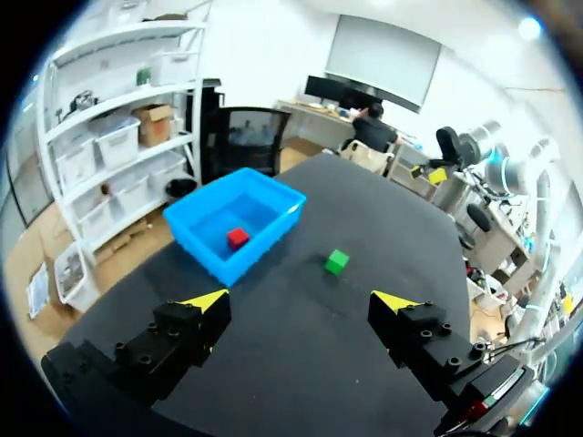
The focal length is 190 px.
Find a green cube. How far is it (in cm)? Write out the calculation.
Pixel: (337, 263)
Opposite edges: (329, 272), (342, 252)
Size in the image = √((342 − 329)² + (272 − 252)²) = 24 px
True size ≈ 4.4 cm
Distance = focal length × true size ÷ size in the image = 190 × 4.4 ÷ 24 = 34.8 cm
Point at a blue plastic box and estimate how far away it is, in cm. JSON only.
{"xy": [196, 242], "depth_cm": 24.5}
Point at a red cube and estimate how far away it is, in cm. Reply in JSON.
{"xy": [238, 238], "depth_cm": 32.1}
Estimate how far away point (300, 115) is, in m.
3.001
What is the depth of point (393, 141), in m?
1.920
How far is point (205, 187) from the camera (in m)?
0.340
